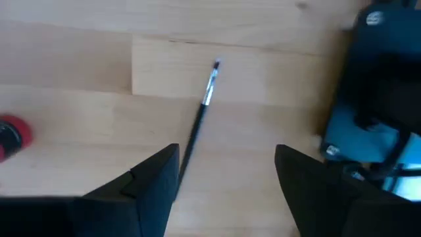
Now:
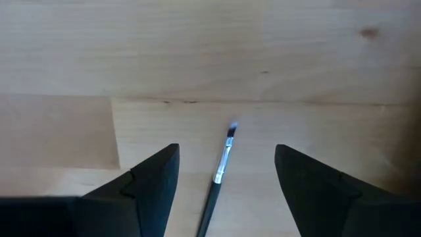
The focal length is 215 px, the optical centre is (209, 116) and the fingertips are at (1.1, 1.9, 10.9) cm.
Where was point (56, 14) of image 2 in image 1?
out of view
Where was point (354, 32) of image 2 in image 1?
[294, 5]
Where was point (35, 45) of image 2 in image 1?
out of view
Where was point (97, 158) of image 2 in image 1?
[114, 83]
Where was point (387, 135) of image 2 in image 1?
[313, 76]
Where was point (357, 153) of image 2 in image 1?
[295, 88]
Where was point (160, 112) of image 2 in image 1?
[167, 48]
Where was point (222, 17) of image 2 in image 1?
out of view
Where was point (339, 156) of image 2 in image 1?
[283, 90]
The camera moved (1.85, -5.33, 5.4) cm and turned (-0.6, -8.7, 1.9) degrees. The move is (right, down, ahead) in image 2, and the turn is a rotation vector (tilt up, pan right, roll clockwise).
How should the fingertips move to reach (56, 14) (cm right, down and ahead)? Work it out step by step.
Match in image 1: out of view, so can't triangulate
Depth by eye ≈ 10.4 cm
Right of the camera = (x - centre x) × depth / focal length = (56 - 209) × 10.4 / 215 = -7.4 cm
Down from the camera = (y - centre y) × depth / focal length = (14 - 116) × 10.4 / 215 = -4.9 cm
Offset = (right, down, depth) - fingertips = (-7.4, -4.9, 10.4) - (1.1, 1.9, 10.9) = (-8.5, -6.8, -0.5) cm
If I closed now, would that point be between the fingertips? no
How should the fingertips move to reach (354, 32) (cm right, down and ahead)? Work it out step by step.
Match in image 1: (294, 5)
Lens distortion: small
With the camera's turn undone = (294, 5) rotated by (0.6, 8.7, -1.9) degrees = (331, -10)
Parallax in y = -10 - 32 = -42 px
Pixels from centre = -10 - 116 = -126 px
Depth = (focal length × move down - pixels from centre × move ahead) / parallax = (215 × (-5.33) - (-126) × 5.4) / (-42) = (-1145.95 - (-680.4)) / (-42) = -465.55 / (-42) = 11.1 cm
Right of the camera ≈ 7.6 cm
Down from the camera ≈ -4.5 cm
Offset = (right, down, depth) - fingertips = (7.6, -4.5, 11.1) - (1.1, 1.9, 10.9) = (6.5, -6.4, 0.2) cm
If I closed now, would that point be between the fingertips? no
